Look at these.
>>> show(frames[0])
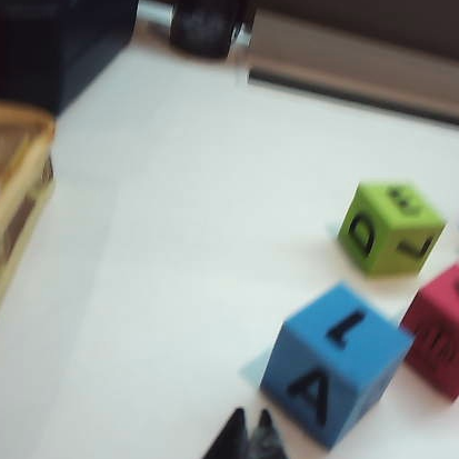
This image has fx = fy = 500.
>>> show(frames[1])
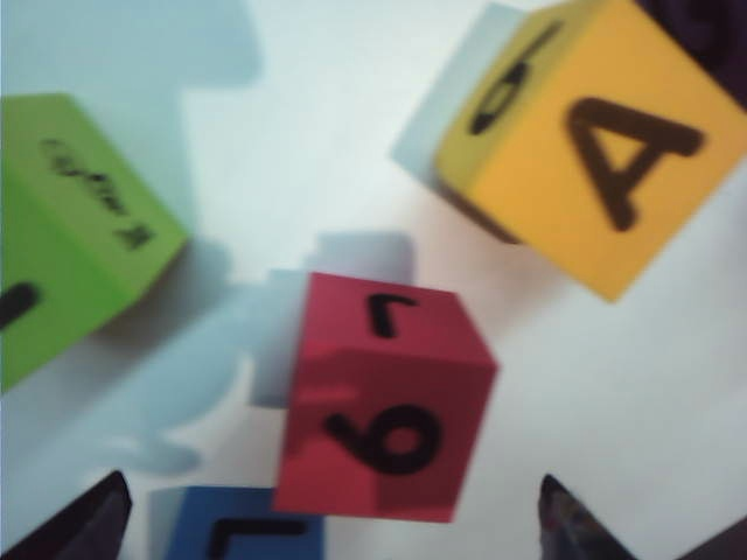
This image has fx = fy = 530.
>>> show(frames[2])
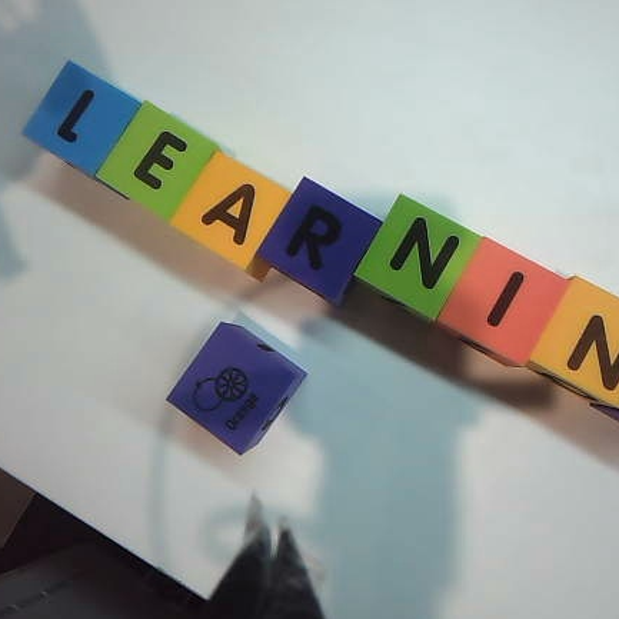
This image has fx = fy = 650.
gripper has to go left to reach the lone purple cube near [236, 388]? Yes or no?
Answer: Yes
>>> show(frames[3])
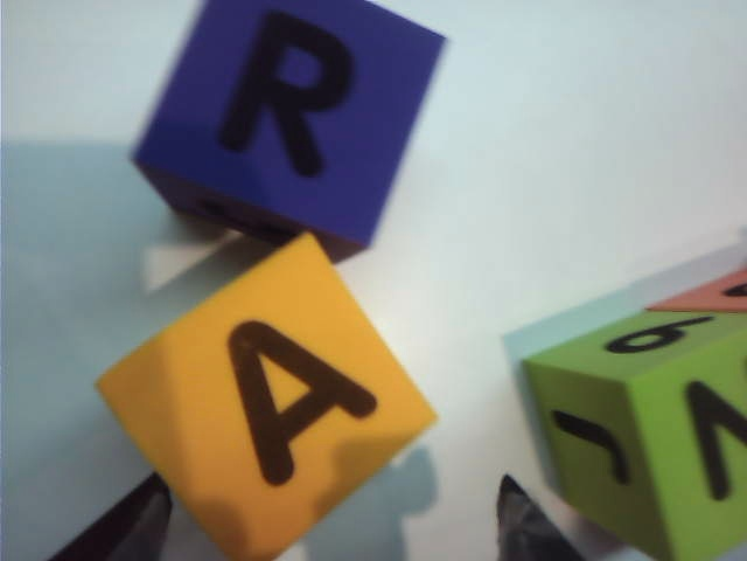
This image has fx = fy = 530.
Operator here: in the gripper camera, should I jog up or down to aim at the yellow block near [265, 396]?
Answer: Up
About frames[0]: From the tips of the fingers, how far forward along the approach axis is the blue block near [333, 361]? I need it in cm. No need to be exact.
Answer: 11 centimeters
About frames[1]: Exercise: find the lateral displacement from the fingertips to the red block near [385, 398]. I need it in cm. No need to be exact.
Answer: Right 1 centimeter
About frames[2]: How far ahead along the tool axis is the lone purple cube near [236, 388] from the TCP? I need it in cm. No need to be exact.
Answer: 21 centimeters
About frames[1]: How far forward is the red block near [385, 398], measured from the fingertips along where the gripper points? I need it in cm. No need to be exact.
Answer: 3 centimeters
